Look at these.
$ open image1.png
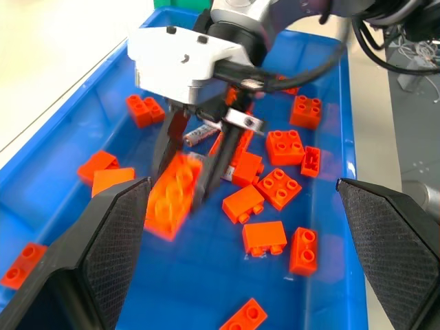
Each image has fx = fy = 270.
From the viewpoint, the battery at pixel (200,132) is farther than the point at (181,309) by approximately 85mm.
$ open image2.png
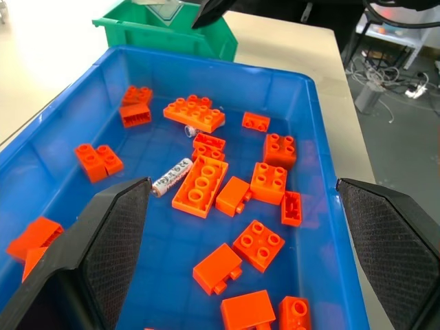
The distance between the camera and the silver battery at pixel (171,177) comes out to 237mm.
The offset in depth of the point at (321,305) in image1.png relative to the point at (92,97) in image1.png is -63mm.
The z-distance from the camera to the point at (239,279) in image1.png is 197mm.
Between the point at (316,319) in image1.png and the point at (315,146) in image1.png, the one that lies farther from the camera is the point at (315,146) in image1.png.
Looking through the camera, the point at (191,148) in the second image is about 281mm away.
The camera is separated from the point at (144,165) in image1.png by 253mm.
